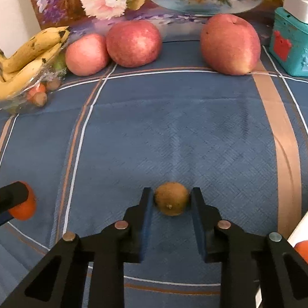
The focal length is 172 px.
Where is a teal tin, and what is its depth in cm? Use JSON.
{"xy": [300, 50], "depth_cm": 13.8}
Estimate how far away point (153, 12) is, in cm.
19.6
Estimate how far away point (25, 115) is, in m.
0.214
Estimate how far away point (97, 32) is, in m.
0.220
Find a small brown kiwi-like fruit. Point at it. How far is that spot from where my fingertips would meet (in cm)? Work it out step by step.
Where the fingertips would meet: pixel (171, 195), depth ≈ 12.9 cm
Small brown kiwi-like fruit: pixel (171, 198), depth ≈ 11.3 cm
Ahead = object depth - fingertip depth = 11.3 - 12.9 = -1.6 cm
Right of the fingertips ≈ 0.0 cm
Down from the fingertips ≈ -0.3 cm
Distance = √(ahead² + right² + down²) = √((-1.6)² + 0.0² + (-0.3)²) = 1.6 cm
